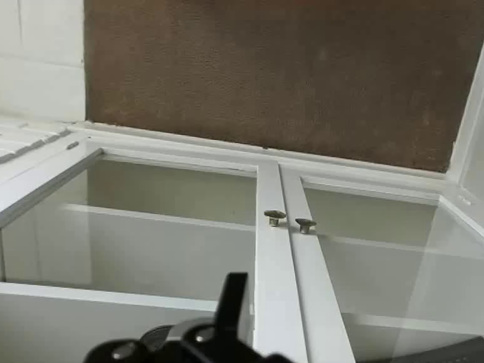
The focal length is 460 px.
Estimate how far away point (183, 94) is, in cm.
88.8
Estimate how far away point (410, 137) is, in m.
0.920
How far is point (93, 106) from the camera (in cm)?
89.6
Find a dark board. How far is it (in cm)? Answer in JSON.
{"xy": [325, 77], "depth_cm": 87.7}
